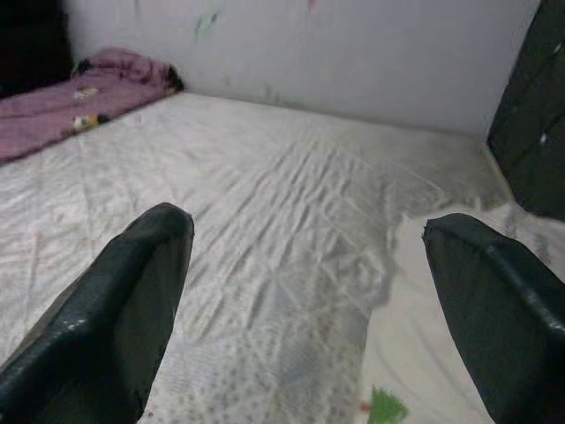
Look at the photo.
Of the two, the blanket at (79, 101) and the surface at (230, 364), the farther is the blanket at (79, 101).
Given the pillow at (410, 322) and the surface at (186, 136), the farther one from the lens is the surface at (186, 136).
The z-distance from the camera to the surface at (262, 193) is 88.8 cm.
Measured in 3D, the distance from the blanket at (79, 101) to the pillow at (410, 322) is 137.7 cm.
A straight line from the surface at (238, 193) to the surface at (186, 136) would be 40.2 cm long.
